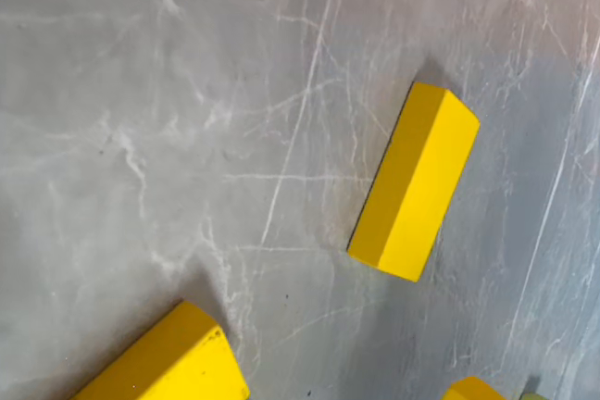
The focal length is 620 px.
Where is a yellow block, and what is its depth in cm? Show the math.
Location: (437, 125)
Endpoints: (381, 270), (450, 93)
Apparent span = √((450 - 381)² + (270 - 93)²) = 190 px
Physical span ≈ 6.0 cm
Depth = focal length × physical span / apparent span = 620 × 6.0 / 190 = 19.6 cm
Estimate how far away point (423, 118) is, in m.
0.205
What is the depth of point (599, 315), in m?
0.532
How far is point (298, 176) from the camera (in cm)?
18.1
